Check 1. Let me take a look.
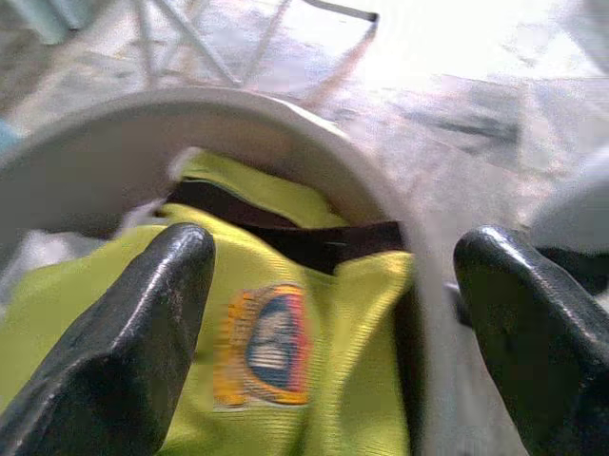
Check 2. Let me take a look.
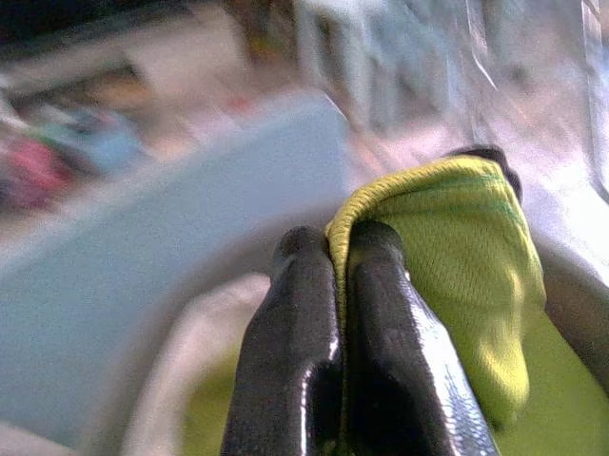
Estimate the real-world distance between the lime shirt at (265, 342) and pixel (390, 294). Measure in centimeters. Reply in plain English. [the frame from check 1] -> 5.4 cm or so.
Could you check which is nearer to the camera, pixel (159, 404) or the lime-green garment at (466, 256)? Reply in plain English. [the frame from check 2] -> The lime-green garment at (466, 256) is nearer.
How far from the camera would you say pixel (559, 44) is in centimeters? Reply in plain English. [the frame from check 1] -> It's 93.6 cm away.
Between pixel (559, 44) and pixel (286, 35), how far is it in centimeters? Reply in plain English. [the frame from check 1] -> The distance is about 69.2 cm.
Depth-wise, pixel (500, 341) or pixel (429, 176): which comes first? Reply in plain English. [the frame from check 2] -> Pixel (429, 176), it seems.
